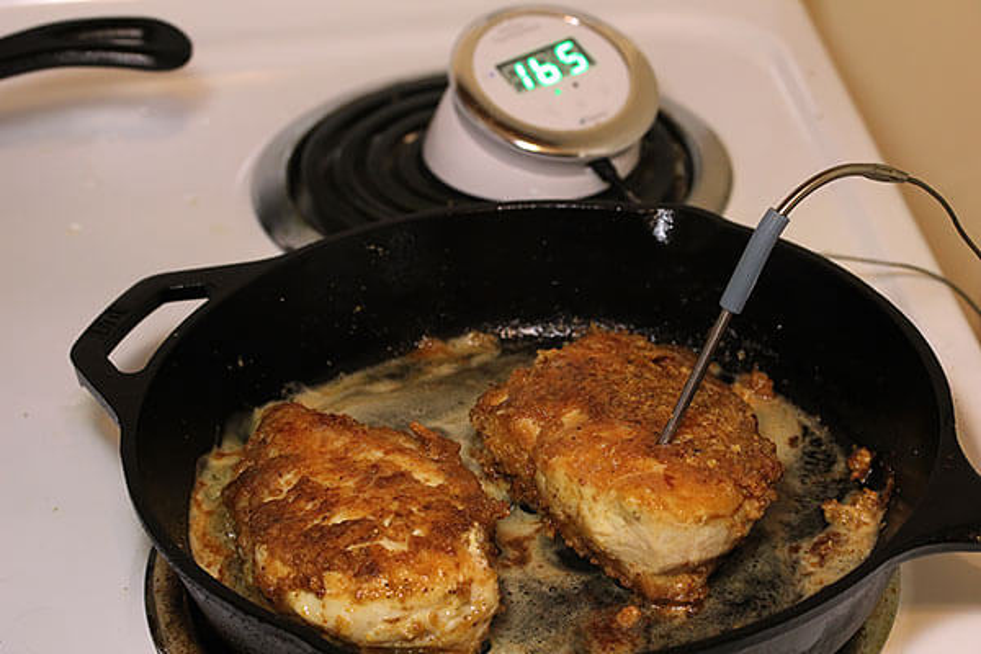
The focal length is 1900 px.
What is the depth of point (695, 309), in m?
0.81
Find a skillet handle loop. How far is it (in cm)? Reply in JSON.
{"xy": [128, 318], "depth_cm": 72.1}
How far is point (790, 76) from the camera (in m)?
0.96
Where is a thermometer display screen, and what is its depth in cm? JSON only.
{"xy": [546, 66], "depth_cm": 88.2}
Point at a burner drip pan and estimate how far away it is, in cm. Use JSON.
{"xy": [401, 183], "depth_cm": 89.6}
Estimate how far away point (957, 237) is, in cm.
85.1
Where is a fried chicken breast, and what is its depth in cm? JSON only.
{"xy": [622, 458], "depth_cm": 69.4}
